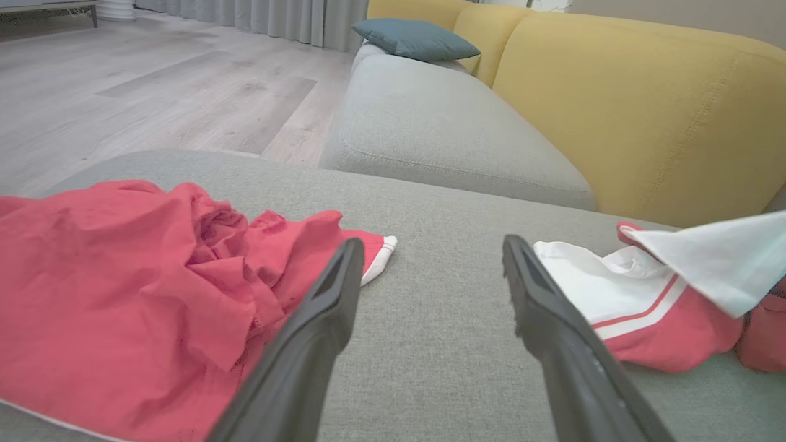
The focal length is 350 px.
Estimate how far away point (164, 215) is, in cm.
20.7
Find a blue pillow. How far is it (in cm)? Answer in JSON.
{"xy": [416, 40], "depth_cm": 156.8}
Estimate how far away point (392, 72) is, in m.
1.112
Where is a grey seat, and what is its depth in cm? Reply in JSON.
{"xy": [435, 390], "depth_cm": 21.4}
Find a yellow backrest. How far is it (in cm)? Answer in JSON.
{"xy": [676, 108], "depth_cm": 62.1}
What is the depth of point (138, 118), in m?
1.236
